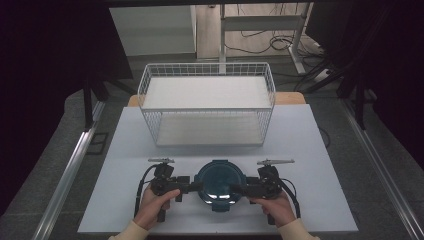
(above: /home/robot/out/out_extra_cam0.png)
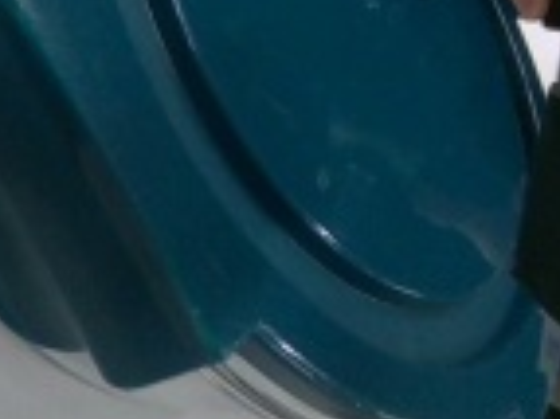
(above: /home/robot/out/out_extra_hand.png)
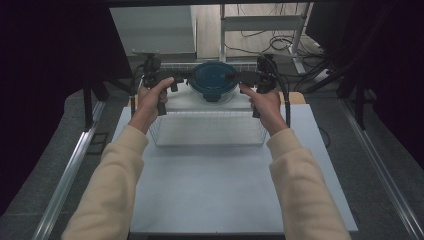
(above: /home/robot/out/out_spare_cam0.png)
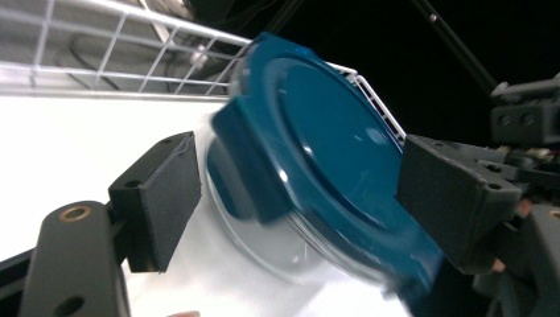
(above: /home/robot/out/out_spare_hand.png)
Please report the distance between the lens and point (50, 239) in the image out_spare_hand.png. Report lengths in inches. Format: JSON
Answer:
{"answer_in": 2.4}
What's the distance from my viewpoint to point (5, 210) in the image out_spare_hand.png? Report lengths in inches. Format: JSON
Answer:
{"answer_in": 8.8}
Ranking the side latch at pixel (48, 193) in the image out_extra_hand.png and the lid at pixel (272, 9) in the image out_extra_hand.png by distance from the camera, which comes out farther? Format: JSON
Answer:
{"answer": "lid"}
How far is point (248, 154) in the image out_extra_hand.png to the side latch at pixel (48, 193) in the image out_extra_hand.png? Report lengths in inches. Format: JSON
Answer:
{"answer_in": 1.1}
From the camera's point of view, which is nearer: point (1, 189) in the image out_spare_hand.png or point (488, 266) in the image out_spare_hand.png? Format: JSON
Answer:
{"answer": "point (488, 266) in the image out_spare_hand.png"}
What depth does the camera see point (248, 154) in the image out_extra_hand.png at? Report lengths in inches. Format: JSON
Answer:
{"answer_in": 4.4}
